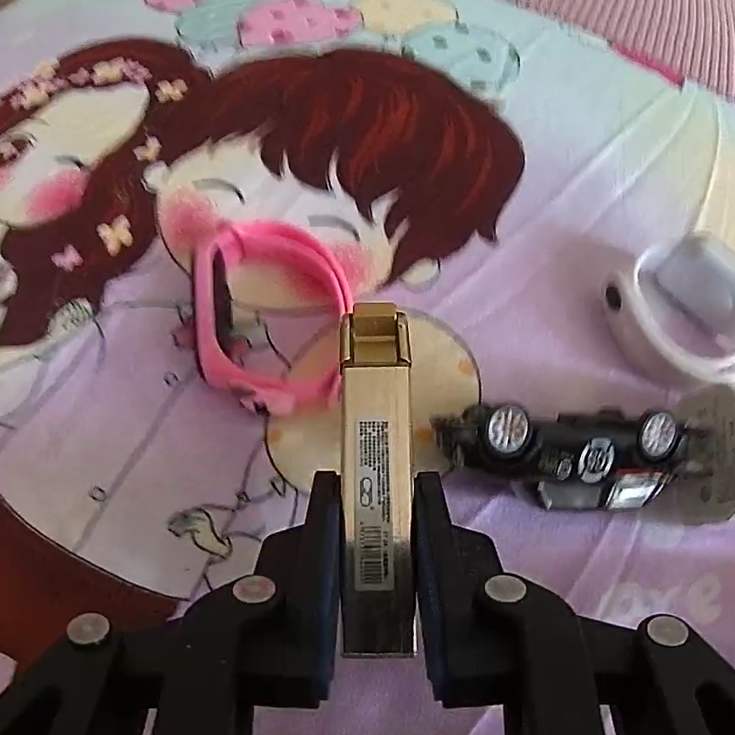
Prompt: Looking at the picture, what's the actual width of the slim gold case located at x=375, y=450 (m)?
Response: Best guess: 0.014 meters.

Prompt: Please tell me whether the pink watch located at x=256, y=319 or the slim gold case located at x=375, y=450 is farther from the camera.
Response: the pink watch

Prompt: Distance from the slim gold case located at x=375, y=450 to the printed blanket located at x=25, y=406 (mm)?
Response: Roughly 122 millimeters in a straight line.

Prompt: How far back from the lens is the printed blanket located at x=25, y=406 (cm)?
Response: Maybe 14.9 centimeters.

